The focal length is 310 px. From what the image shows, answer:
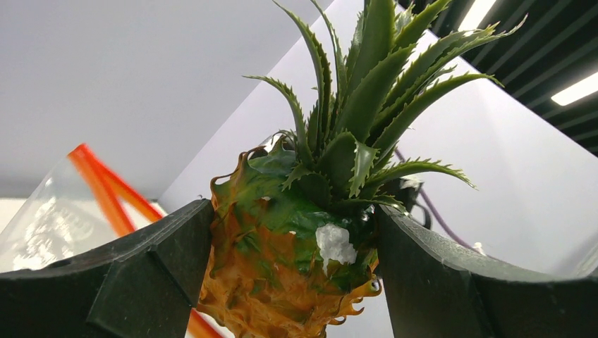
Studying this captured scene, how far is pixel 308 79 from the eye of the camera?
92.0 cm

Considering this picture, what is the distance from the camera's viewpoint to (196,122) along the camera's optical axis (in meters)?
0.833

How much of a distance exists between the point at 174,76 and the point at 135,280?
2.252 ft

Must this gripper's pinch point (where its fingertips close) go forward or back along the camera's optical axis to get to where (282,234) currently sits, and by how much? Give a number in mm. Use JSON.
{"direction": "back", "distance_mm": 41}

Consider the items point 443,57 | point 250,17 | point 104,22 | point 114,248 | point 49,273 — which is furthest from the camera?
point 250,17

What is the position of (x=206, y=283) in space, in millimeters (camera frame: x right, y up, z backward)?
(-40, -46, -127)

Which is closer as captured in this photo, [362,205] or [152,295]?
[152,295]

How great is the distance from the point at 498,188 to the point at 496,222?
9.6 centimetres

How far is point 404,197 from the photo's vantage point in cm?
26.6

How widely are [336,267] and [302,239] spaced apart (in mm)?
17

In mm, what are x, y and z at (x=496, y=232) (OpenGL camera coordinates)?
(530, -163, -831)

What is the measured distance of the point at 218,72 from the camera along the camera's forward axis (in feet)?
2.529

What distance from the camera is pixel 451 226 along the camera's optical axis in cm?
84.8

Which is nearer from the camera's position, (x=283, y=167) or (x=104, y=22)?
(x=283, y=167)

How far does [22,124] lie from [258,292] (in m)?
0.596

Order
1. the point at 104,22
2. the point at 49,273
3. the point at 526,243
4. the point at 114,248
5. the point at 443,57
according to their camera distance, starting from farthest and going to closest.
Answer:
1. the point at 526,243
2. the point at 104,22
3. the point at 443,57
4. the point at 114,248
5. the point at 49,273

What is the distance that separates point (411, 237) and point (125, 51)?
24.59 inches

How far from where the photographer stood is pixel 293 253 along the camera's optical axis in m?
0.109

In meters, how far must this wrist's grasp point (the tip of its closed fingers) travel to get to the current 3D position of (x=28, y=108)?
0.565

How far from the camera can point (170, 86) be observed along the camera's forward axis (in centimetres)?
68.2

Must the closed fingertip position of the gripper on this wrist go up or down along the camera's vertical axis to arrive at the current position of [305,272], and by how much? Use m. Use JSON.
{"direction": "down", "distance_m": 0.019}

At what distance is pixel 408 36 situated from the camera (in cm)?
10.5

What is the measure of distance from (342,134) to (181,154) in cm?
85.2

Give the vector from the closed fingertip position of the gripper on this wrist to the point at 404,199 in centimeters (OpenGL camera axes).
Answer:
(9.3, -0.7, -11.7)

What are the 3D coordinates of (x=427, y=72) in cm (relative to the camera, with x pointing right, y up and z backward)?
(4.5, 3.7, -11.1)

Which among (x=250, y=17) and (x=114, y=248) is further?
(x=250, y=17)

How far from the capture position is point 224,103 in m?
0.876
